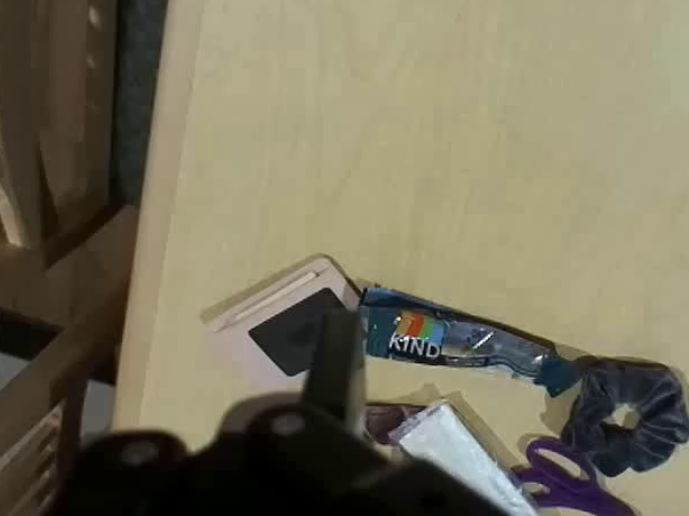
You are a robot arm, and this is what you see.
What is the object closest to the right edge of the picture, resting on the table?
It is a dark fabric scrunchie.
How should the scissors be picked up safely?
The scissors should be grasped by the handles, keeping the blades closed and pointed away from people.
is the camera less than 110 centimeters away from the spot at column 528, row 305
Yes.
Between the spot at column 495, row 41 and the spot at column 371, row 291, which is further from where the shot was taken?
spot at column 371, row 291
Which object lies further away from the lens, the spot at column 353, row 320 or the purple-handled scissors near column 597, row 497?
purple-handled scissors near column 597, row 497
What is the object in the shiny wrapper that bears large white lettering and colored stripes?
It is a KIND snack bar in its wrapper.
